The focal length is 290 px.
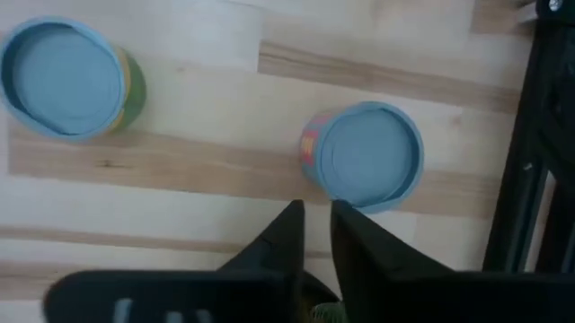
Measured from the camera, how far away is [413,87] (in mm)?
233

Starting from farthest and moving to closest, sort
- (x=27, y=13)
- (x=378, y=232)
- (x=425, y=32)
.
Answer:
(x=425, y=32), (x=27, y=13), (x=378, y=232)

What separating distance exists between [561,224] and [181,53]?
36.2 centimetres

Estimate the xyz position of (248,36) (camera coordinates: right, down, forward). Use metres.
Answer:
(-0.030, -0.089, 0.205)

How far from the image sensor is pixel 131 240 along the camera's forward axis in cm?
21.5

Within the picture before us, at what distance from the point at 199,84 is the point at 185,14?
4.6 centimetres

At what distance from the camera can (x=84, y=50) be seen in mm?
162

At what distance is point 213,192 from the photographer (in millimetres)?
220

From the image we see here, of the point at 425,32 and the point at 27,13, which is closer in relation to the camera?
the point at 27,13

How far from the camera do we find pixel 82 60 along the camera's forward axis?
16.4 cm

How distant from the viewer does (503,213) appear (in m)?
0.26

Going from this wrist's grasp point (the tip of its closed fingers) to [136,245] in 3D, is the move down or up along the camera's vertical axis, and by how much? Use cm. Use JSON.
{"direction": "down", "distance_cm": 4.2}

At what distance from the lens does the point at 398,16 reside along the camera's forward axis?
0.22 metres

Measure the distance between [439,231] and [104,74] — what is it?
0.28 m

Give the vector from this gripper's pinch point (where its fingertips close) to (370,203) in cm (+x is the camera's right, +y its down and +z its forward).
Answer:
(3.8, 0.6, 7.0)

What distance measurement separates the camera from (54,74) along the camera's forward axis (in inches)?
6.43

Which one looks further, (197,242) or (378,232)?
(197,242)

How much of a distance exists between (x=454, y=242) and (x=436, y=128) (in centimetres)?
10.9

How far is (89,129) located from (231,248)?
128mm

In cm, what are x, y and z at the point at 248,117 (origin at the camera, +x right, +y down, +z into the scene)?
(-3.1, -3.3, 21.5)

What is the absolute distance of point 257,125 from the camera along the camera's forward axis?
0.22 m

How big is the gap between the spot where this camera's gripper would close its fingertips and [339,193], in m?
0.07

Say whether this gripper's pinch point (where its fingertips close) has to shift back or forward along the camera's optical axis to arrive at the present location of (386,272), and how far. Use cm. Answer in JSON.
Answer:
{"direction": "back", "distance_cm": 5.0}

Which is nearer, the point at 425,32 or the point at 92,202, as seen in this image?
the point at 92,202

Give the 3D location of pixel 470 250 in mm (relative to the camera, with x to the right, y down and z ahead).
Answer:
(168, 82, 273)

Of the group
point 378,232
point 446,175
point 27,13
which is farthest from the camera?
point 446,175

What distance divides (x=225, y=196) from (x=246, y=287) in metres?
0.19
